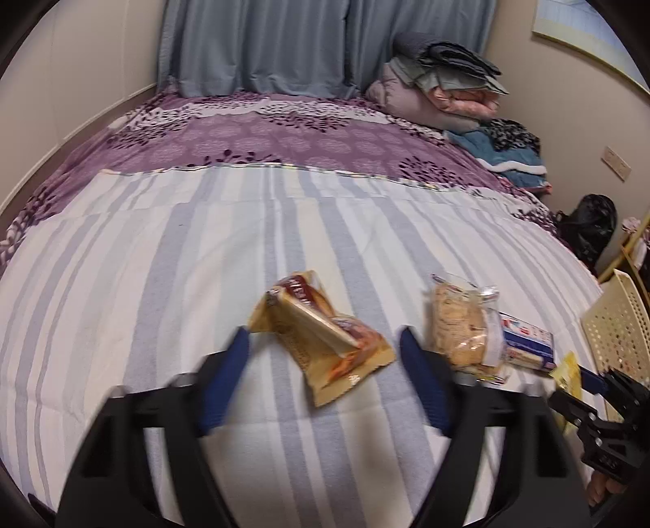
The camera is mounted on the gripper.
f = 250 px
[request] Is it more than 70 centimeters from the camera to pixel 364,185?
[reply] No.
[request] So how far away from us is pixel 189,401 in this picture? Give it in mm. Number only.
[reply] 63
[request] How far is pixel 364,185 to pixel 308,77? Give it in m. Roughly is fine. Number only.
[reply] 0.95
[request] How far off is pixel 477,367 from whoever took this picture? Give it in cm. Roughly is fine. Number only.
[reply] 14
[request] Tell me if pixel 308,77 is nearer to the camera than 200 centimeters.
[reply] Yes.
